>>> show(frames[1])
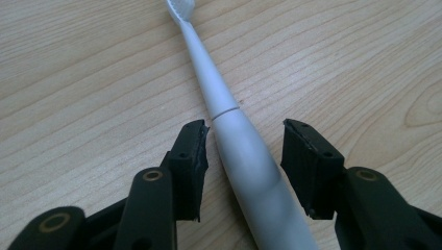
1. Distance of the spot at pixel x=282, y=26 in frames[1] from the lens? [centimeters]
Roughly 14.3 cm.
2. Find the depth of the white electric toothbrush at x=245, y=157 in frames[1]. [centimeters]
Roughly 8.7 cm.
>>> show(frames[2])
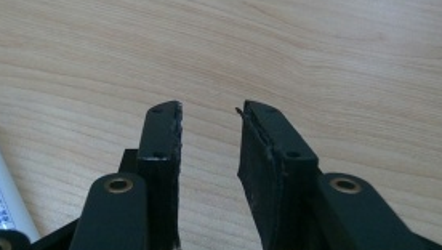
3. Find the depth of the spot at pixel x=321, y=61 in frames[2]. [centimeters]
Roughly 22.5 cm.
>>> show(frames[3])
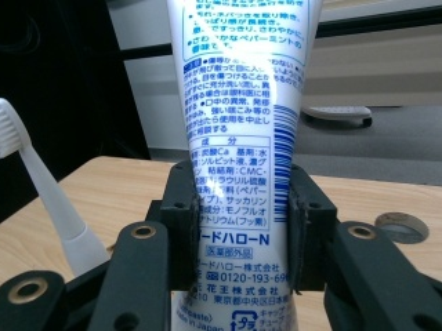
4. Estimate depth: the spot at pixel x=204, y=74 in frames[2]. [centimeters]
Roughly 20.8 cm.
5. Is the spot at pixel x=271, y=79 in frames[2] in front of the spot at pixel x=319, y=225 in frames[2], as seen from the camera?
No.
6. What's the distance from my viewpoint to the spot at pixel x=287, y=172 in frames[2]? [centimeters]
Roughly 7.7 cm.
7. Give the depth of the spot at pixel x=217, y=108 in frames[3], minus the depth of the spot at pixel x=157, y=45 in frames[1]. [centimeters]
-4.8 cm.
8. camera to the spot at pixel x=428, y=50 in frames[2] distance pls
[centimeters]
Roughly 24.2 cm.
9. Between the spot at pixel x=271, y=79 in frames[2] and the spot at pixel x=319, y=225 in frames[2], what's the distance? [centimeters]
Roughly 14.8 cm.
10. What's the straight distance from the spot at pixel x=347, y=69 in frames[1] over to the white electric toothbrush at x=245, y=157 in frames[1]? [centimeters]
Roughly 10.0 cm.
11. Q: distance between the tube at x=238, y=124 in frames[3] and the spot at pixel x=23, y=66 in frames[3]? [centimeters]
Roughly 143.7 cm.
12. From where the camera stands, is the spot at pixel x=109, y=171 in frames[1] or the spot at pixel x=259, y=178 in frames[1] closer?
The spot at pixel x=259, y=178 in frames[1].
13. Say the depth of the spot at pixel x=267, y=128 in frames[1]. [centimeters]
Roughly 12.7 cm.
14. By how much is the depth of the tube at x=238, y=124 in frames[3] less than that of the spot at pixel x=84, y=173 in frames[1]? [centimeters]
3.0 cm.
